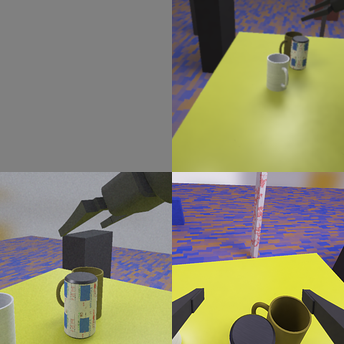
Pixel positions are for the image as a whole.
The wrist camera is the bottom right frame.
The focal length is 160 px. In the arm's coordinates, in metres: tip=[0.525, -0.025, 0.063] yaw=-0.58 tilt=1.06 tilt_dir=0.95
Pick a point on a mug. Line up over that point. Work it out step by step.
Mug: at (287, 319)
Where the gripper would land if it went straight down: (247, 339)
Error right in the picture ≈ 0.085 m
Error up in the picture ≈ 0.086 m
Picture right, in the arm's axes = (cos(yaw), sin(yaw)) = (cos(-0.58), sin(-0.58)) = (0.836, -0.548)
Picture up, in the arm's axes = (-sin(yaw), cos(yaw)) = (0.548, 0.836)
Move = error right × picture right + error up × picture up = 0.085 × (0.836, -0.548) + 0.086 × (0.548, 0.836) = (0.118, 0.025) m
Target = tip + move = (0.525, -0.025) + (0.118, 0.025) = (0.643, 0.000) m
Length of the move = √(0.118² + 0.025²) = 0.121 m
Lined up to begin with (within 0.02 m)? 0.121 ≥ 0.02, so no
